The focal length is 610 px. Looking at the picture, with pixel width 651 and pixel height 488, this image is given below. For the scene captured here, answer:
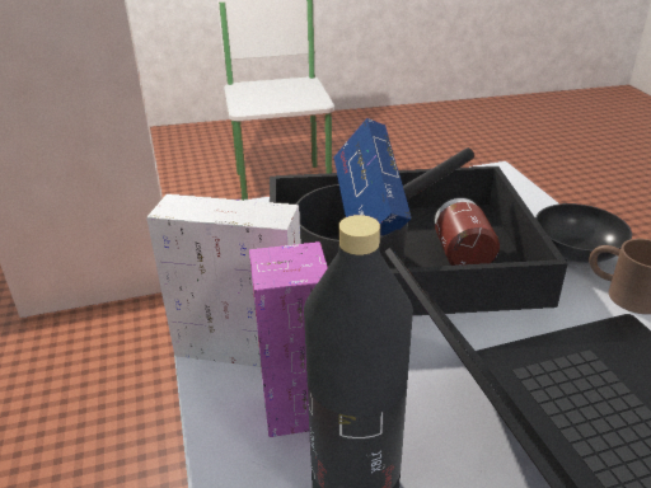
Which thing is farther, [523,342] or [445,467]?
[523,342]

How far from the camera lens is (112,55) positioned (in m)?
1.74

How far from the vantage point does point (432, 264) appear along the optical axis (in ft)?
3.07

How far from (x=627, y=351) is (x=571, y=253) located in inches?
7.33

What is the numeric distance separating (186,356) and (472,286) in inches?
15.27

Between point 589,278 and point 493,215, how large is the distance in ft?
0.69

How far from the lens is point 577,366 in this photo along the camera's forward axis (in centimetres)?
73.5

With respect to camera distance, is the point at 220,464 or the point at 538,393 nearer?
the point at 220,464

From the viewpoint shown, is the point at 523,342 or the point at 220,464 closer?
the point at 220,464

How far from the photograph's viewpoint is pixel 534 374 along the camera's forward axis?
0.73 metres

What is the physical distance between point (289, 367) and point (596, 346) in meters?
0.41

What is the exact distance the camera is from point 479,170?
1050mm

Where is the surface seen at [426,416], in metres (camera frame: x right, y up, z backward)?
(0.115, -0.196, -0.693)

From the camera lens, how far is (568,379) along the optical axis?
720 mm

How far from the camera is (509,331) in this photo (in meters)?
0.81

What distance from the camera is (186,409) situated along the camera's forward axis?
0.71 metres

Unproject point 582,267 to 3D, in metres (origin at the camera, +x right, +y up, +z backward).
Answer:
(0.394, -0.036, -0.928)
